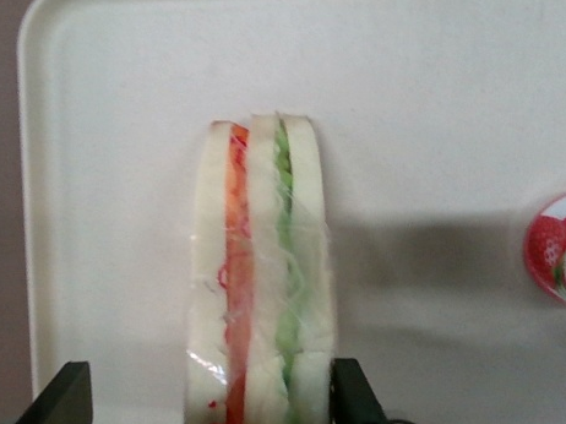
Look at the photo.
Getting the TCP in line with the tray at [436, 81] takes 0.094m to the right and 0.094m up.
In image space, the end effector points at the sandwich at [259, 289] after moving up.
To grasp the sandwich at [259, 289], the jaws have to slide right.
In camera coordinates, the tray at [436, 81] has a depth of 0.200m.
Relative to the camera, the sandwich at [259, 289] sits at a depth of 0.141m.
